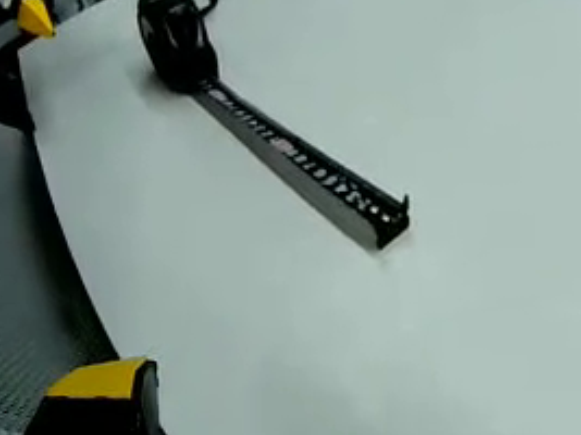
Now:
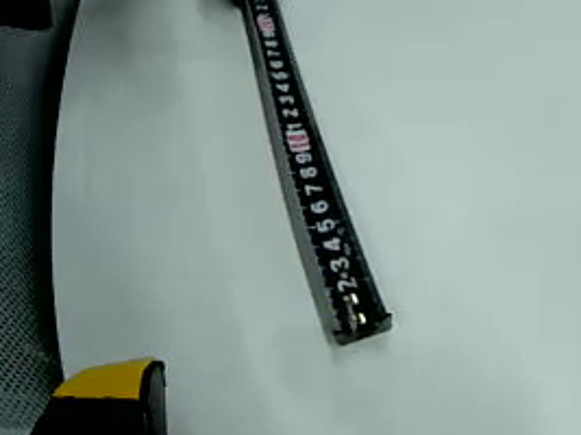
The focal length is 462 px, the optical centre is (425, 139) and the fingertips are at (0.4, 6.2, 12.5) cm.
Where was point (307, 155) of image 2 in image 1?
[295, 151]
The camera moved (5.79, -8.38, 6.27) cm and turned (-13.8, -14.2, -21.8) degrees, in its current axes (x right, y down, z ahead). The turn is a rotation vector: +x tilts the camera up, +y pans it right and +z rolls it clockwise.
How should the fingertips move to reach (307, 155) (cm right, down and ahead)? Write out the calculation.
In image 1: (295, 151)
Lens distortion: small
With the camera's turn undone = (295, 151) rotated by (13.8, 14.2, 21.8) degrees = (434, 14)
Shift in y = 14 - 155 = -141 px
Pixels from centre = 14 - 139 = -125 px
Depth = (focal length * move down - pixels from centre * move ahead) / shift = (462 * (-8.38) - (-125) * 6.27) / (-141) = (-3871.56 - (-783.75)) / (-141) = -3087.81 / (-141) = 21.9 cm
Right of the camera = (x - centre x) * depth / focal length = (307 - 425) * 21.9 / 462 = -5.6 cm
Down from the camera = (y - centre y) * depth / focal length = (155 - 139) * 21.9 / 462 = 0.8 cm
Offset = (right, down, depth) - fingertips = (-5.6, 0.8, 21.9) - (0.4, 6.2, 12.5) = (-6.0, -5.4, 9.4) cm
Would the fingertips close on that exact spot? no
